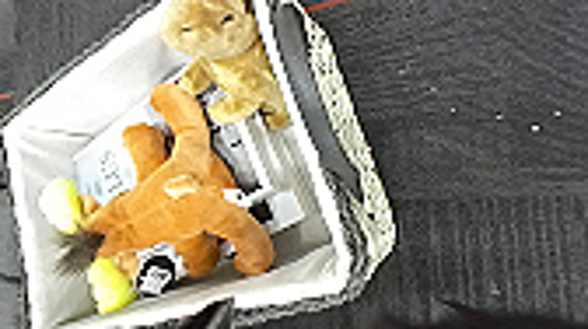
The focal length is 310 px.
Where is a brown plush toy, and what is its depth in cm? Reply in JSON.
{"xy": [173, 211], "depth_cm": 26.9}
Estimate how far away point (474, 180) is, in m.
0.317
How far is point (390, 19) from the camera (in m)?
0.357
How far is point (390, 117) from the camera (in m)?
0.354
